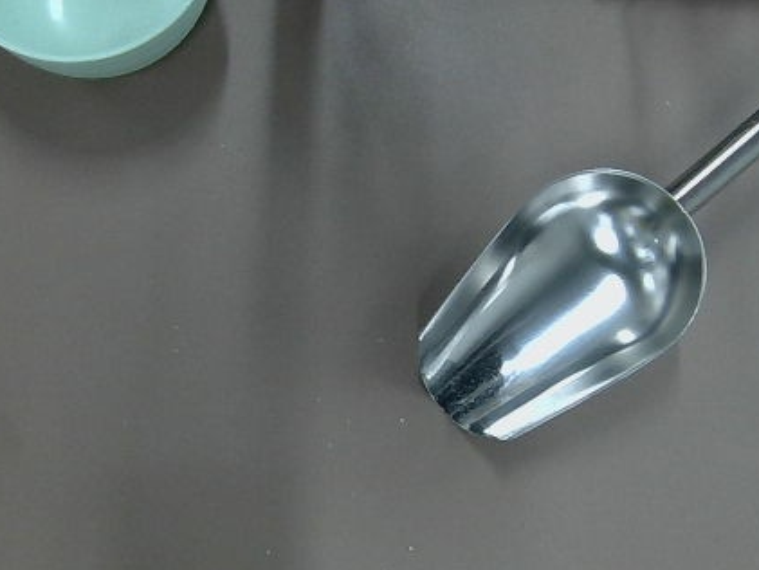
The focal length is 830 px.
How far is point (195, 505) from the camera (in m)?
0.416
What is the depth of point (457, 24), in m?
0.462
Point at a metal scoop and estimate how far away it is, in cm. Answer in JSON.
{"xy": [583, 291], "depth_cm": 41.1}
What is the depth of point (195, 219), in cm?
44.2
